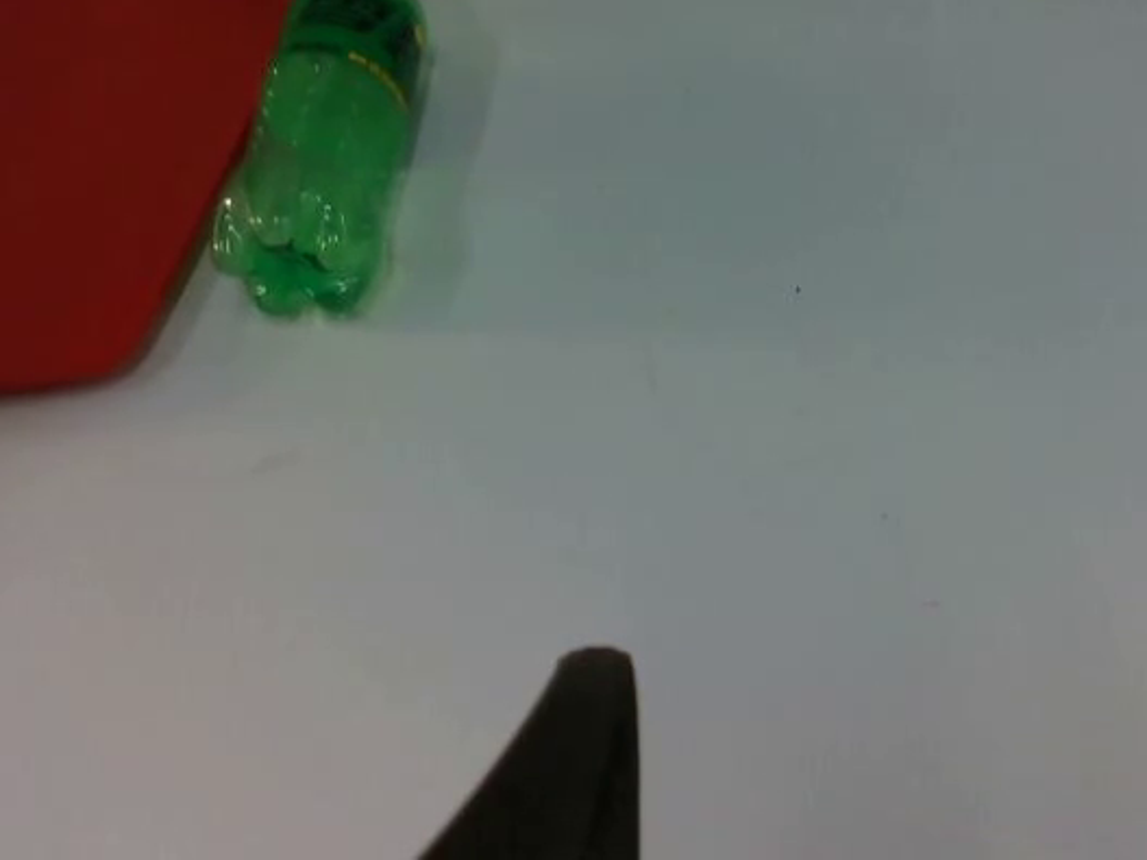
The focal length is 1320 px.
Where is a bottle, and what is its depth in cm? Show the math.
Pixel: (307, 201)
Opposite edges: (262, 95), (409, 128)
Size in the image = √((409 - 262)² + (128 - 95)²) = 151 px
True size ≈ 6.0 cm
Depth = focal length × true size / size in the image = 1320 × 6.0 / 151 = 52.5 cm
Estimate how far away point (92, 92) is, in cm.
62.9
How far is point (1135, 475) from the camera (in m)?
0.470
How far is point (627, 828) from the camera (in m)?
0.103
